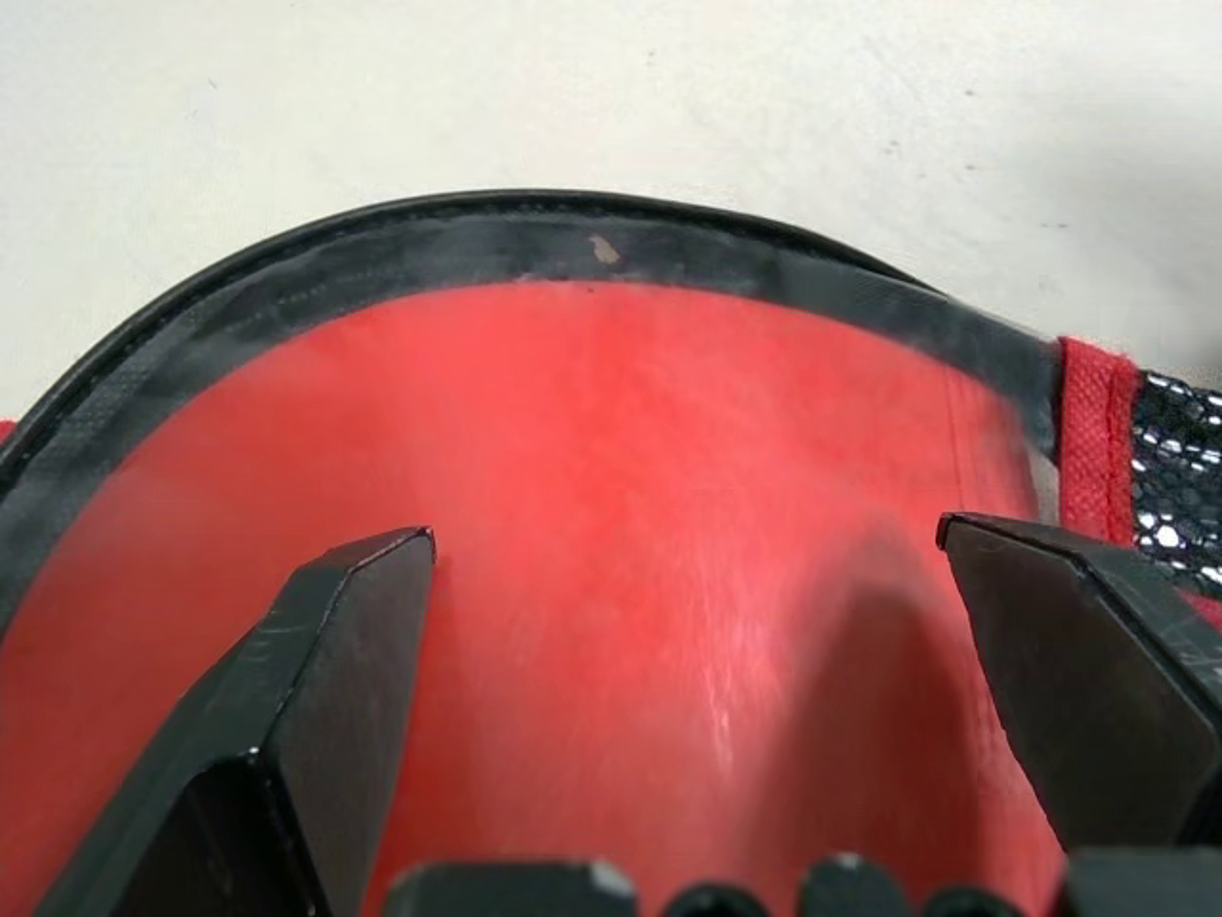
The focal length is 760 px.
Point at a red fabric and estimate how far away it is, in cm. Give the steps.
Position in the image: (1100, 381)
Endpoints: (1060, 441), (1129, 442)
Apparent span = sqrt((1129 - 1060)**2 + (442 - 441)**2) = 69 px
Physical span ~ 1.1 cm
Depth = focal length * physical span / apparent span = 760 * 1.1 / 69 = 12.1 cm
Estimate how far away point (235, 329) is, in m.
0.120
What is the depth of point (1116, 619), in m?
0.070
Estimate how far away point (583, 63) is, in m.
0.193
